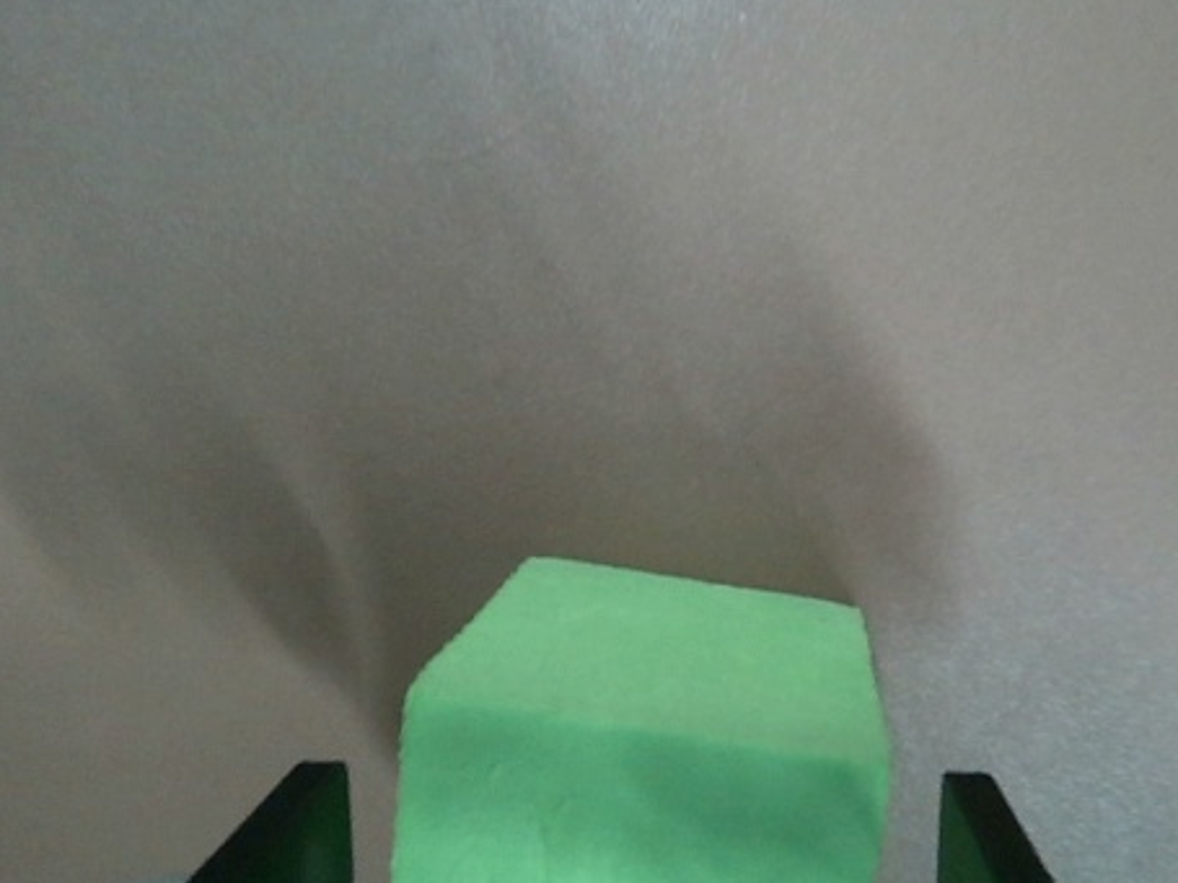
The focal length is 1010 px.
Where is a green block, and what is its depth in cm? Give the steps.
Location: (640, 809)
Edge pixels: (400, 801), (880, 840)
Apparent size = sqrt((880 - 400)^2 + (840 - 801)^2) = 482 px
Real size ≈ 5.8 cm
Depth = focal length * real size / apparent size = 1010 * 5.8 / 482 = 12.2 cm
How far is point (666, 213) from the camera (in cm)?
16.9
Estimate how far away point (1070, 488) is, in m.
0.174
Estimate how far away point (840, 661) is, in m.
0.150
